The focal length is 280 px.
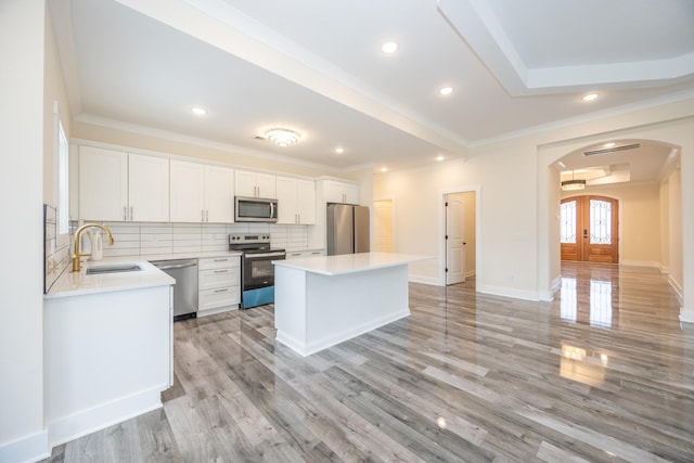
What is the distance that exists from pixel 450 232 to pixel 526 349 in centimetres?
349

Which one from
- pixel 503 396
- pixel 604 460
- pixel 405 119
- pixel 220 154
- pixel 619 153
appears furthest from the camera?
pixel 619 153

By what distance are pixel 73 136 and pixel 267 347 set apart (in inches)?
137

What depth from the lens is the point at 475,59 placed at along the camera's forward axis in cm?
272

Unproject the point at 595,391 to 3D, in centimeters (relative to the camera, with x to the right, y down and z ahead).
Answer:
(186, 120, 210)

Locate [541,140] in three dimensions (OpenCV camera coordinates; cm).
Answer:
(317, -148, 458)

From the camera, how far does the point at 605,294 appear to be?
5.22 meters

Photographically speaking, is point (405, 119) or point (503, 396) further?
point (405, 119)

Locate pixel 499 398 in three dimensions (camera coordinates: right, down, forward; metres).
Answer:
(1.10, 1.20, 2.02)

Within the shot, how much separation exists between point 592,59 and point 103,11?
438 centimetres

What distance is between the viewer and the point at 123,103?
3.17m

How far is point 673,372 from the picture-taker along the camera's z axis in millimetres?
2365

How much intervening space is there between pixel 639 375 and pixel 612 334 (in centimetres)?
110

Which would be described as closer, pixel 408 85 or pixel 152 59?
pixel 152 59

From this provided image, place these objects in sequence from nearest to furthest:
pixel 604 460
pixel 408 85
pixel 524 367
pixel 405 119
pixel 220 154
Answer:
pixel 604 460 → pixel 524 367 → pixel 408 85 → pixel 405 119 → pixel 220 154

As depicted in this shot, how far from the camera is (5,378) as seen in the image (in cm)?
140

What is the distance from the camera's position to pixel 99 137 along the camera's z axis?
3609 mm

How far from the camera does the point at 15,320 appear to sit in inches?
55.8

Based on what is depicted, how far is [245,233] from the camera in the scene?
4820mm

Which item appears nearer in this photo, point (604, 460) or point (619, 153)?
point (604, 460)

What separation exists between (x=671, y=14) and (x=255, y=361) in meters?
4.69

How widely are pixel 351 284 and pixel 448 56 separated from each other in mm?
2505

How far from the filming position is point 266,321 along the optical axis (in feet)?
12.2
